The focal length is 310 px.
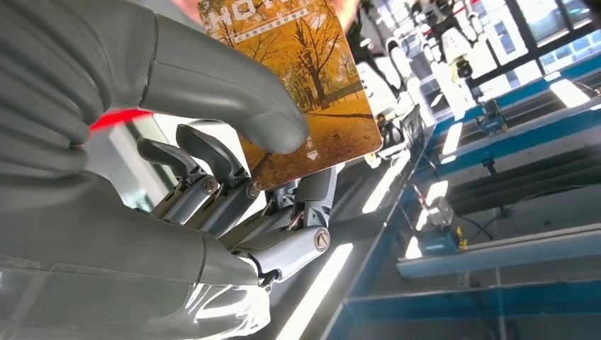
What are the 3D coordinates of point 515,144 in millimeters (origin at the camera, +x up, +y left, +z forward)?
(342, -2484, 3480)

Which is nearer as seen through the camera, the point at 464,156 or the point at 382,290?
the point at 382,290

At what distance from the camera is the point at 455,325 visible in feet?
6.664

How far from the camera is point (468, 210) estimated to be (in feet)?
10.931

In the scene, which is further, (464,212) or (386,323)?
(464,212)

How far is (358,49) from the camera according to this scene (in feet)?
6.599

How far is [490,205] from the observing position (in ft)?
10.485

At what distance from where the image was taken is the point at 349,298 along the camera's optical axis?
8.087 ft

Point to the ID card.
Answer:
(305,78)

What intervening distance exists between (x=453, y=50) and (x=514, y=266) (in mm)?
2643

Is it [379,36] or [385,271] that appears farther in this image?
[385,271]

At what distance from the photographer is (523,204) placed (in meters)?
2.980

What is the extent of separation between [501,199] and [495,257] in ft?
4.271

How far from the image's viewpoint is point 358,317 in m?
2.487

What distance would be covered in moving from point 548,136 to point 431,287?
2.400m

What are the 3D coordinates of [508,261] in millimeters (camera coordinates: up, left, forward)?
(-601, -1426, 2065)

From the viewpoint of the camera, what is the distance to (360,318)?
97.65 inches

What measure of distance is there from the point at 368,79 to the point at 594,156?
2478 mm
